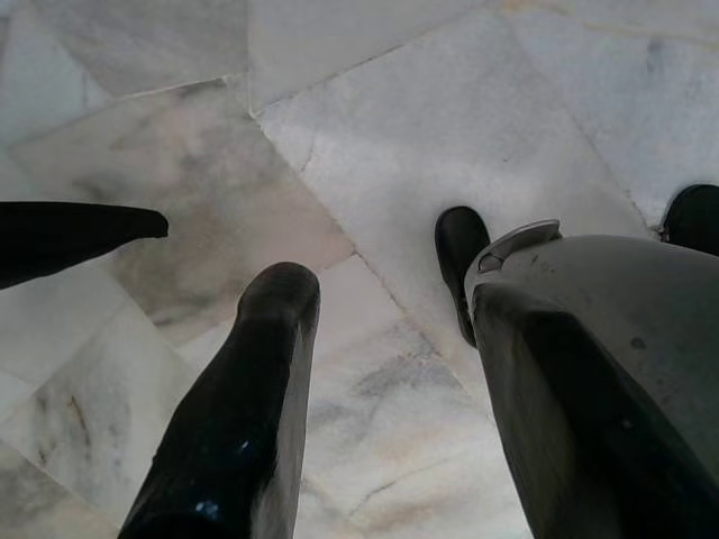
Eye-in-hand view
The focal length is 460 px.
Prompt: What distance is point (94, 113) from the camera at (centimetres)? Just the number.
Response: 62.2

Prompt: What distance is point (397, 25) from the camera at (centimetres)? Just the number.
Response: 56.5

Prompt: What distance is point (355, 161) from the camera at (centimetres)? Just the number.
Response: 60.0

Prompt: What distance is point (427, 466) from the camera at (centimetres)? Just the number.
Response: 66.7

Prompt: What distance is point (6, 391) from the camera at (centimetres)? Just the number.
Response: 71.5

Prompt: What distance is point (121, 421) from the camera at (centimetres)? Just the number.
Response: 70.6

